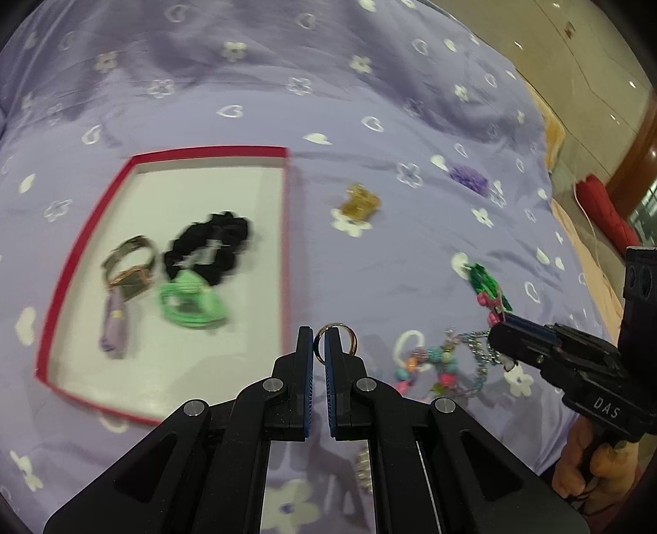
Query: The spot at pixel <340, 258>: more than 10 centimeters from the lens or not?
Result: yes
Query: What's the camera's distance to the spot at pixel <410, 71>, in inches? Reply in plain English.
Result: Along the camera's viewing axis, the spot at pixel <410, 71> is 15.7 inches out.
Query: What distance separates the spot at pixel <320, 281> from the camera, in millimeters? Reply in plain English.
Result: The z-distance from the camera to the spot at pixel <320, 281> is 221 millimeters.
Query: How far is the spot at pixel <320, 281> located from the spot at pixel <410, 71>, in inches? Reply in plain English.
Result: Measured point to point, the spot at pixel <320, 281> and the spot at pixel <410, 71> are 19.3 inches apart.
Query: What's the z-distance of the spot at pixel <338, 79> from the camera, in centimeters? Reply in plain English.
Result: The distance between the lens and the spot at pixel <338, 79> is 39.9 centimeters.
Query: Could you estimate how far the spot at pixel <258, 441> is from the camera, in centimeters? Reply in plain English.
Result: The z-distance from the camera to the spot at pixel <258, 441> is 5.5 centimeters.
